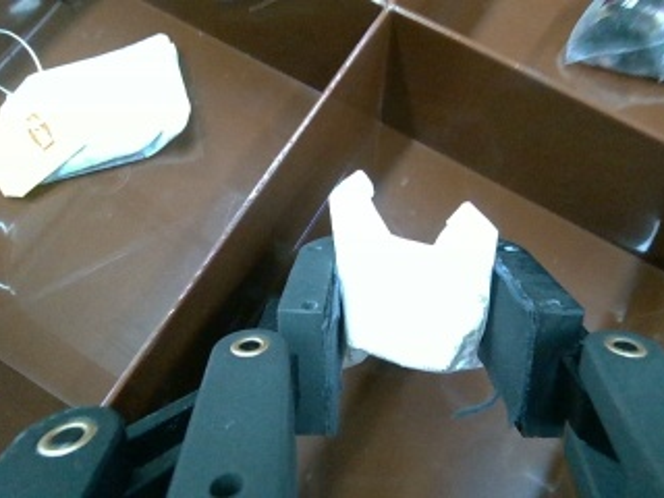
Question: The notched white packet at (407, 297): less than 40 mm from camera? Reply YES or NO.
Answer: NO

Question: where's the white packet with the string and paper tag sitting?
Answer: It's in the left compartment of the brown tray.

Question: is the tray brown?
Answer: Yes, it's brown.

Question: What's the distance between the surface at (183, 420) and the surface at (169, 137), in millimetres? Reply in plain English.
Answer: distance from the surface at (183, 420) to the surface at (169, 137) is roughly 104 mm

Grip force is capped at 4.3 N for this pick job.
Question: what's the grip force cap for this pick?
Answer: The grip force cap is 4.3 N.

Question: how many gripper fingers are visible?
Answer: Two

